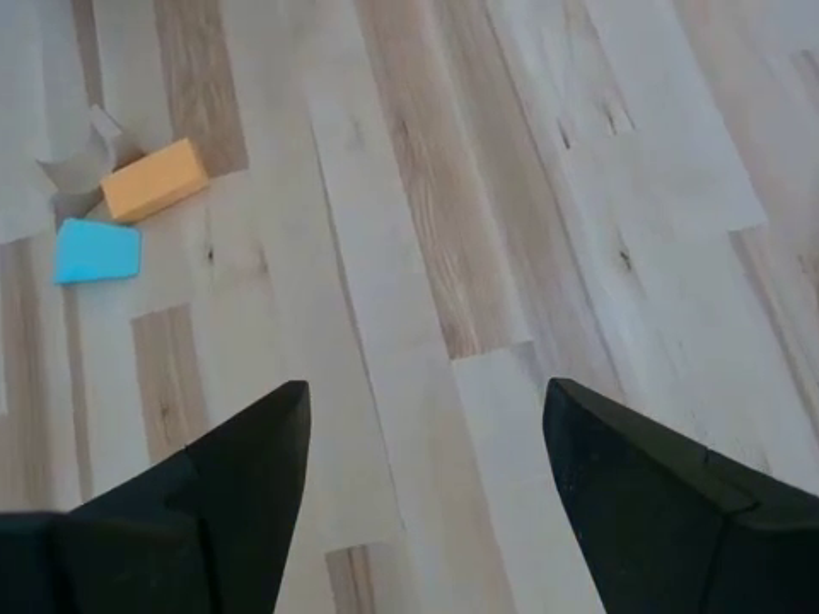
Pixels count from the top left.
Q1. left/right + up/down from the gripper axis to the orange block located at <159, 178>
No need to be exact.
A1. 14 cm left, 1 cm up.

Q2. What is the depth value of the light blue block located at <99, 248>? No need to be exact.
A2. 33 cm.

Q3. Test item: indicate whether the light blue block located at <99, 248> is located left or right of the gripper.
A3. Left.

Q4. Along the tool's pointing axis, how far past the tip is the orange block located at <159, 178>? No need to be exact.
A4. 24 cm.

